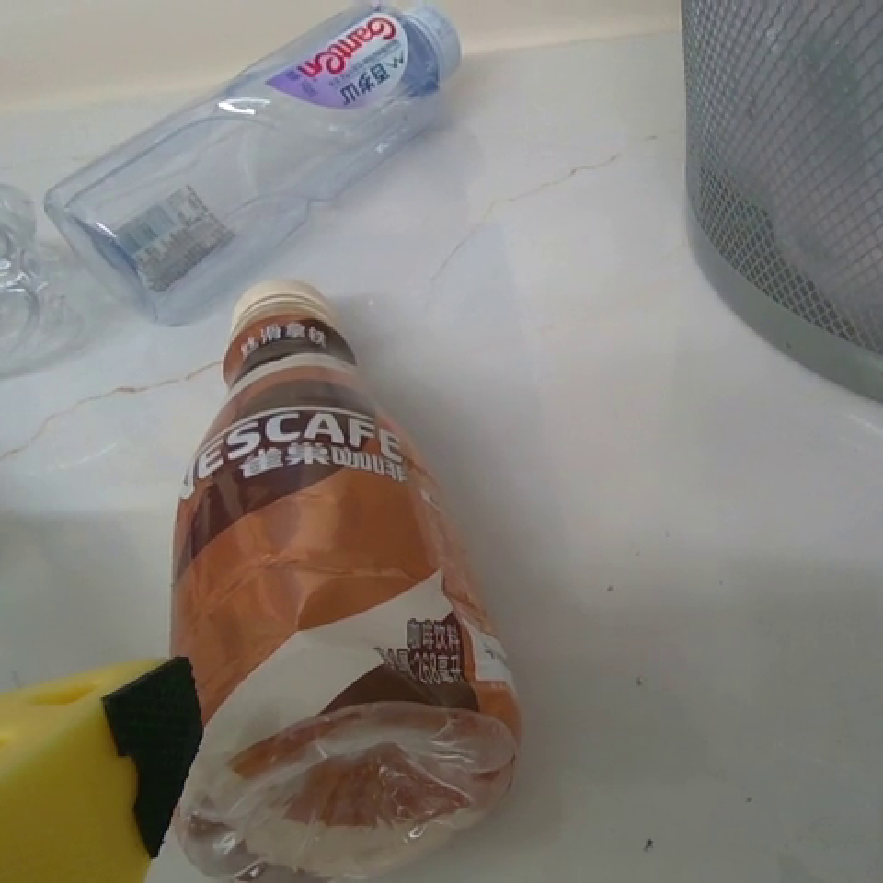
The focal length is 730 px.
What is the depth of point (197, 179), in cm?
26.2
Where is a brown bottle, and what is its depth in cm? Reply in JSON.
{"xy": [319, 591], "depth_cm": 11.6}
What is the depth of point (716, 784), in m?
0.145
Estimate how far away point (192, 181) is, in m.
0.260
